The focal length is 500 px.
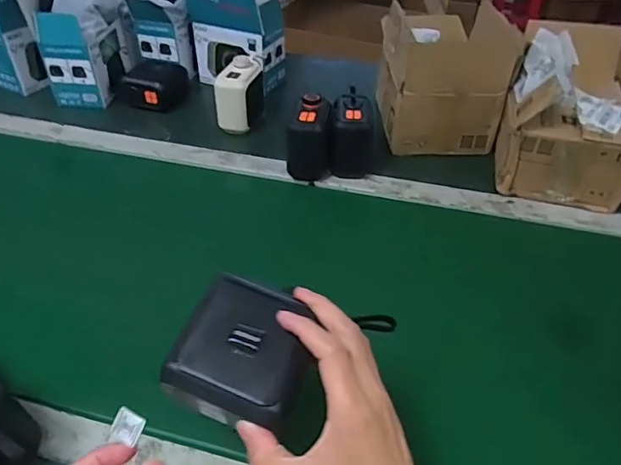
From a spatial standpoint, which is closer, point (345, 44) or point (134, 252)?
point (134, 252)

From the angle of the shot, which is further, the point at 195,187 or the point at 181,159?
the point at 195,187

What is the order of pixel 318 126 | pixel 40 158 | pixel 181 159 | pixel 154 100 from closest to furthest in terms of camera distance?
1. pixel 318 126
2. pixel 181 159
3. pixel 154 100
4. pixel 40 158

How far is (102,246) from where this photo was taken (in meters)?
1.155

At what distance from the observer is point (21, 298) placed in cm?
110.2

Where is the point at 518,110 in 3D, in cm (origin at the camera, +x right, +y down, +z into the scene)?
(26.2, -15.3, 63.3)

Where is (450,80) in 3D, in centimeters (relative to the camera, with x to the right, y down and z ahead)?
(19.4, -21.1, 69.7)

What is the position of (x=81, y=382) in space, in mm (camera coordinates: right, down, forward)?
(-517, 339, 1141)

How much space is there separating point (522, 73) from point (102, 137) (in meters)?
0.639

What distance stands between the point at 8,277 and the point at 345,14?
1.486 metres

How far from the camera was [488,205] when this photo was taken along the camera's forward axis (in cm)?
67.9

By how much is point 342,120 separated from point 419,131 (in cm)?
13.7

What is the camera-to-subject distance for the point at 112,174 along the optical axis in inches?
43.39

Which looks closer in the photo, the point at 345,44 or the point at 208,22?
the point at 208,22

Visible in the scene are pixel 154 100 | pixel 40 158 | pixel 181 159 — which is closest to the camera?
pixel 181 159

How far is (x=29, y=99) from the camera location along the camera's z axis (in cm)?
90.2

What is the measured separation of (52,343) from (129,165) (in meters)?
0.434

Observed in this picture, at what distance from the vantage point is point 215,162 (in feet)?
2.452

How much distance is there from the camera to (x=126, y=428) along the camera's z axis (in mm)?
318

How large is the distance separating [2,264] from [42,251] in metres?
0.078

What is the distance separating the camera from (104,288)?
3.810ft

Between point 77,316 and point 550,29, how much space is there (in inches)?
42.67

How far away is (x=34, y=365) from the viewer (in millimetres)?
1114
